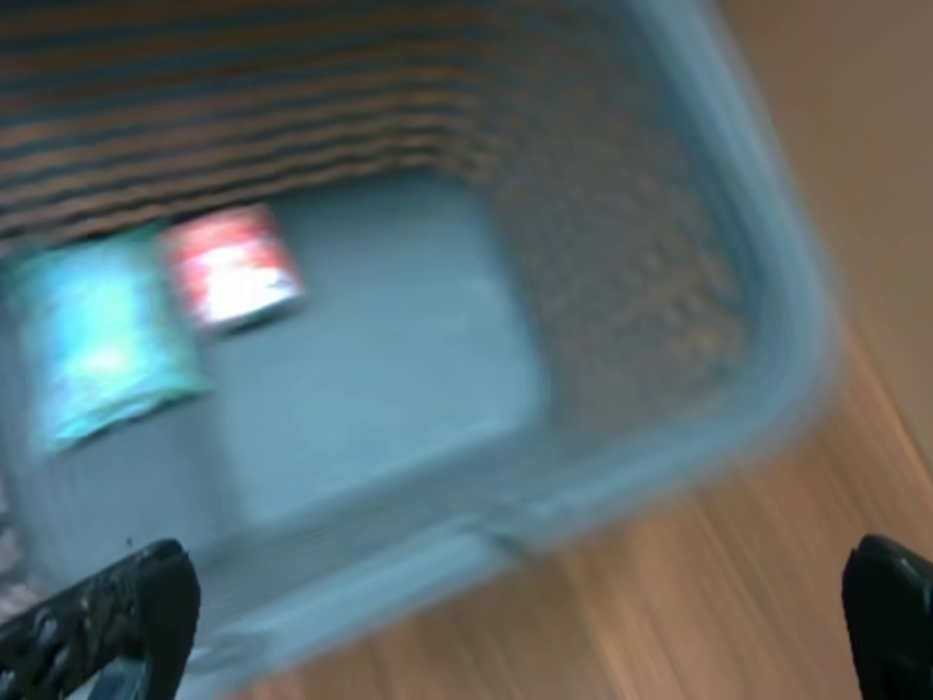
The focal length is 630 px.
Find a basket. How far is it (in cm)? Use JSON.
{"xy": [718, 333], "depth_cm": 30.3}
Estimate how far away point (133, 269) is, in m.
0.399
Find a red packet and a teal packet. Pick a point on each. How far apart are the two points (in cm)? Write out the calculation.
Red packet: pixel (234, 267), depth ≈ 41.5 cm
Teal packet: pixel (96, 341), depth ≈ 38.1 cm
Difference in the image plane ≈ 8.5 cm
Depth difference = 41.5 − 38.1 = 3.4 cm
Distance = √(difference in the image plane² + depth difference²) = √(8.5² + 3.4²) = 9.2 cm
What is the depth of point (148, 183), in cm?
38.3
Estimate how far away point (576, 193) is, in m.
0.387
